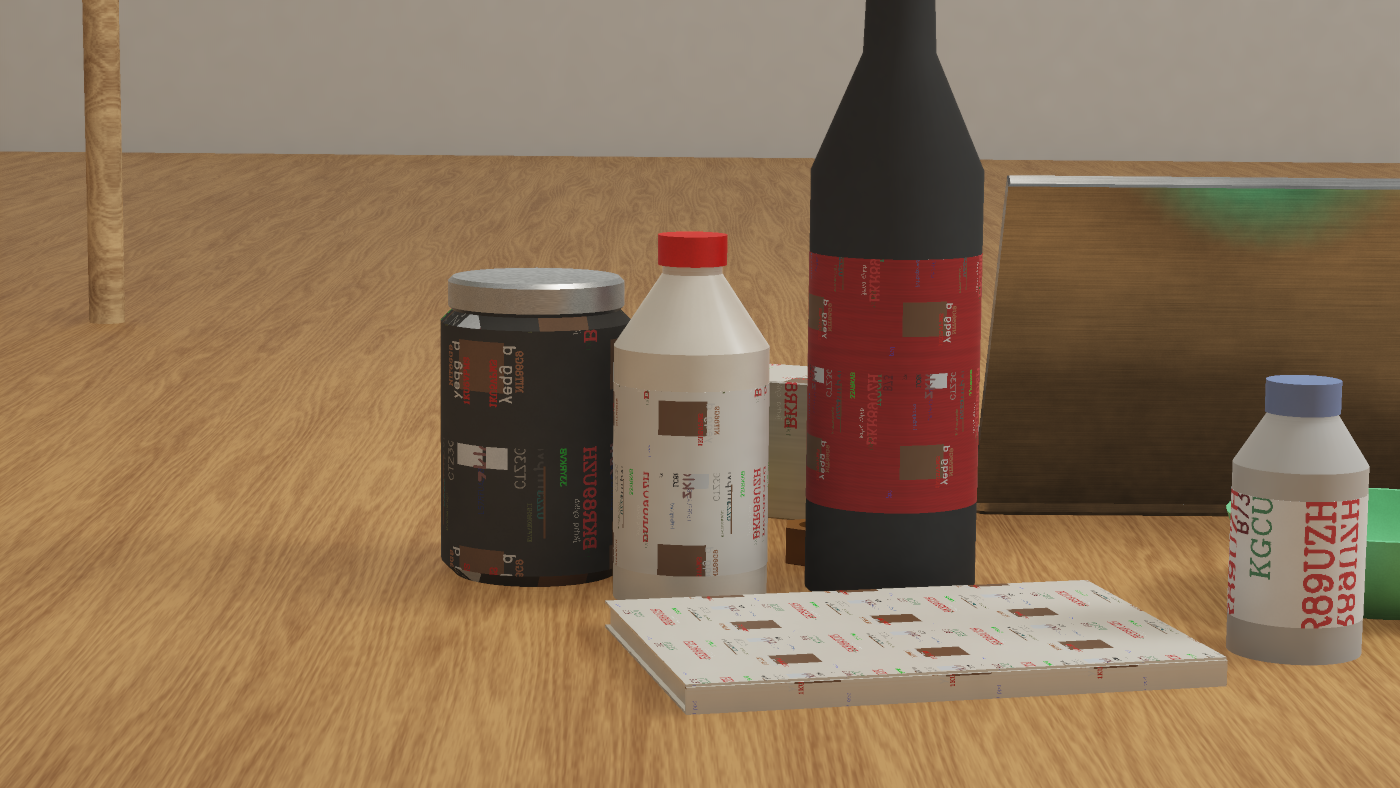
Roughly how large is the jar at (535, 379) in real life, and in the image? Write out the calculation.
Physical span: about 14.2 cm
Endpoints: (535, 268), (535, 586)
Span in the image = 586 - 268 = 318 px
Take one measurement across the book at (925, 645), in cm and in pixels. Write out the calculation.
Physical span: about 21.9 cm
Endpoints: (634, 658), (1185, 634)
Span in the image = sqrt((1185 - 634)^2 + (658 - 634)^2) = 552 px
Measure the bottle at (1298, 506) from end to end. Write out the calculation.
Physical span: about 11.5 cm
Endpoints: (1293, 664), (1304, 375)
Span in the image = sqrt((1304 - 1293)^2 + (664 - 375)^2) = 289 px
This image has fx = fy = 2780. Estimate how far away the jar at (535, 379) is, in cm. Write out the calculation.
Depth = focal length * physical span / span in the image = 2780 * 14.2 / 318 = 124.1 cm
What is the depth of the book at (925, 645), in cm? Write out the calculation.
Depth = focal length * physical span / span in the image = 2780 * 21.9 / 552 = 110.3 cm
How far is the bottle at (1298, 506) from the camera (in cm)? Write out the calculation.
Depth = focal length * physical span / span in the image = 2780 * 11.5 / 289 = 110.6 cm
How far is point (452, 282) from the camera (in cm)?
124.0
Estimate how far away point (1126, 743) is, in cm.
98.6
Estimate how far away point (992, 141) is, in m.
4.539
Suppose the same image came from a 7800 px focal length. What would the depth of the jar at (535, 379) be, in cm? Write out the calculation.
Depth = focal length * physical span / span in the image = 7800 * 14.2 / 318 = 348.3 cm
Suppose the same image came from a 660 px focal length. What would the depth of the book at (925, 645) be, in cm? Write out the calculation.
Depth = focal length * physical span / span in the image = 660 * 21.9 / 552 = 26.2 cm
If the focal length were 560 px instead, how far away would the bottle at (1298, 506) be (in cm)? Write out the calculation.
Depth = focal length * physical span / span in the image = 560 * 11.5 / 289 = 22.3 cm
